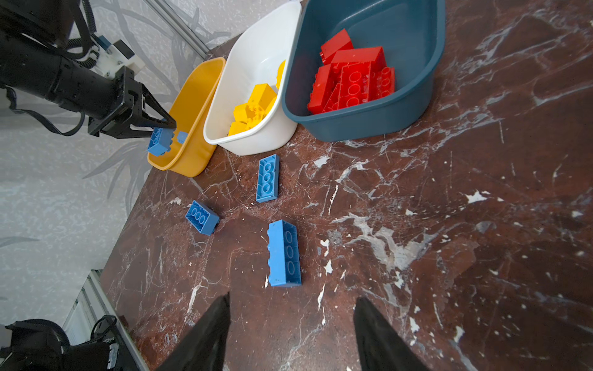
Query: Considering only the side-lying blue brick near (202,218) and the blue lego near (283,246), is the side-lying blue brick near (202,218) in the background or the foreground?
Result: the background
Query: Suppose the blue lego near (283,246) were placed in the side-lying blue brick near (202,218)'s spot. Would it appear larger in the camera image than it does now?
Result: no
